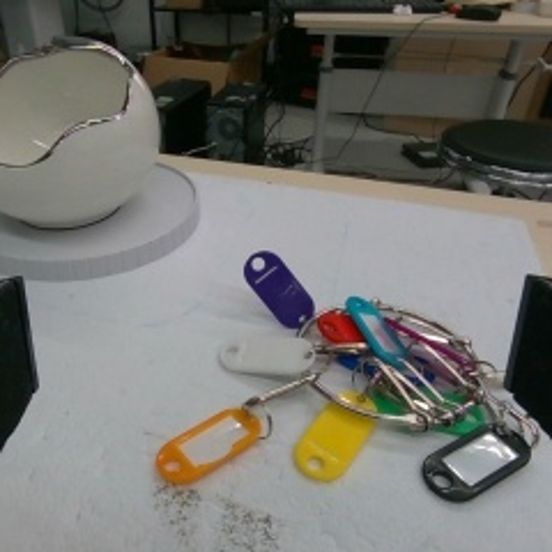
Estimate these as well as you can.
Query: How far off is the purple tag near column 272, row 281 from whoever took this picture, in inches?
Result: ~10.4 inches
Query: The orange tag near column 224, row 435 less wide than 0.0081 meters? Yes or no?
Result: No
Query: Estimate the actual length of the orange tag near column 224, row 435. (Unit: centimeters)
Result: ~4.7 centimeters
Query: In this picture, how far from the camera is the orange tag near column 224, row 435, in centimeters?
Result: ~21.1 centimeters
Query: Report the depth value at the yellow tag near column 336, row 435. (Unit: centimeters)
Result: ~20.9 centimeters
